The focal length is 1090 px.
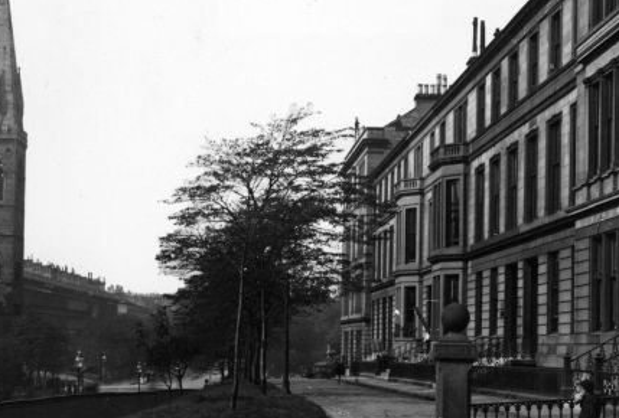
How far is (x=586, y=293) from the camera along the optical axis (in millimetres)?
32713

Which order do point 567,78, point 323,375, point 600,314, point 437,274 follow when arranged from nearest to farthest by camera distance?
point 600,314 < point 567,78 < point 437,274 < point 323,375

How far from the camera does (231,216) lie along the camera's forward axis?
38938mm

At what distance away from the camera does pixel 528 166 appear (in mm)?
42860

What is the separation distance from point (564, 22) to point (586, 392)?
2674 centimetres

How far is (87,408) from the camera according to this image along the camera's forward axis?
2353cm

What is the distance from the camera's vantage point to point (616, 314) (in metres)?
29.9

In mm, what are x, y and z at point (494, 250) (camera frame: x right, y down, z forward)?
(7908, 1766, 47249)

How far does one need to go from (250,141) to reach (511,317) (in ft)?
42.9

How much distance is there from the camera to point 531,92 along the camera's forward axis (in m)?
41.8

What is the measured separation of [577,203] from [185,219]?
1470 cm

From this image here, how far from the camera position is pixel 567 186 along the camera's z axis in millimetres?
37239

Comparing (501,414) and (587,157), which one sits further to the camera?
(587,157)

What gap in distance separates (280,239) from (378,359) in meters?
28.6

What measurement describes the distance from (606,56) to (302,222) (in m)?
12.8

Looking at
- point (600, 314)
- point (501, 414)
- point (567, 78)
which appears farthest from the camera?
point (567, 78)

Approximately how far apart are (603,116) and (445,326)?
18.8 meters

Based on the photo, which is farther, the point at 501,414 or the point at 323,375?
the point at 323,375

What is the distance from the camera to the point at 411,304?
67577mm

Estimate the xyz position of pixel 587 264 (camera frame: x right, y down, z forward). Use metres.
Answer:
(8.13, 1.62, 32.33)

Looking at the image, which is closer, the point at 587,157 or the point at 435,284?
the point at 587,157

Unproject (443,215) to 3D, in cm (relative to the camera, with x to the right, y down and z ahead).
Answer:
(678, 33, 5567)

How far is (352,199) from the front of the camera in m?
43.0
